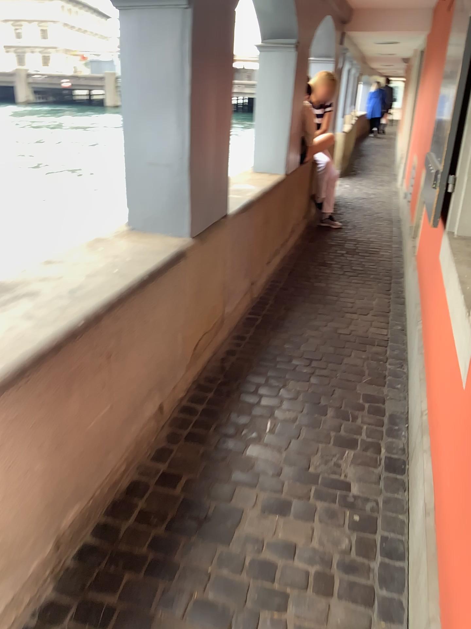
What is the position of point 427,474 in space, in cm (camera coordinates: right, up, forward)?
(56, -49, 153)

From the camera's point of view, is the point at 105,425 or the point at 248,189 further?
the point at 248,189

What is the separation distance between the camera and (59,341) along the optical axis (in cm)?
138

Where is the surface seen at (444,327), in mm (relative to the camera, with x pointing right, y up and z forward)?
(846, -77, 2113)

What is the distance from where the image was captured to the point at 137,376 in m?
1.89

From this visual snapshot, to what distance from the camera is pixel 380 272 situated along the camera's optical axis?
165 inches

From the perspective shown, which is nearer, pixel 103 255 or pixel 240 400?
pixel 103 255

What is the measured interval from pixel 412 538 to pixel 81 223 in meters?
1.67

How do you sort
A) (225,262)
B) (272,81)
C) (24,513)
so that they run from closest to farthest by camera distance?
(24,513) < (225,262) < (272,81)

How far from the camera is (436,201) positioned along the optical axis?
7.11 feet

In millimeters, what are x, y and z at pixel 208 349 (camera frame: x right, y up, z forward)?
(-137, -218, 2762)

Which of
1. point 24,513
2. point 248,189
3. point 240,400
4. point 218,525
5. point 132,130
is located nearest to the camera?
point 24,513

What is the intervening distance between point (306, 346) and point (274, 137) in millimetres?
1913

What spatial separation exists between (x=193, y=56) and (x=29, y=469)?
1.67 meters

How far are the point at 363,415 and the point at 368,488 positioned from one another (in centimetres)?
48

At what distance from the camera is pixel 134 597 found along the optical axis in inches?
57.0

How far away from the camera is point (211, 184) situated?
7.91 feet

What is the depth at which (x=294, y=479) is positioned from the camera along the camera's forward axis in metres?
1.92

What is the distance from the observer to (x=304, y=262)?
4.40 metres

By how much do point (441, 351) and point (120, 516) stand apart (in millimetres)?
1295

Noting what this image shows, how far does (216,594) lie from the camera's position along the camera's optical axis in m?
1.46

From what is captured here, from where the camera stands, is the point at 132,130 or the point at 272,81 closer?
the point at 132,130

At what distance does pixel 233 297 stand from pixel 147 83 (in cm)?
133
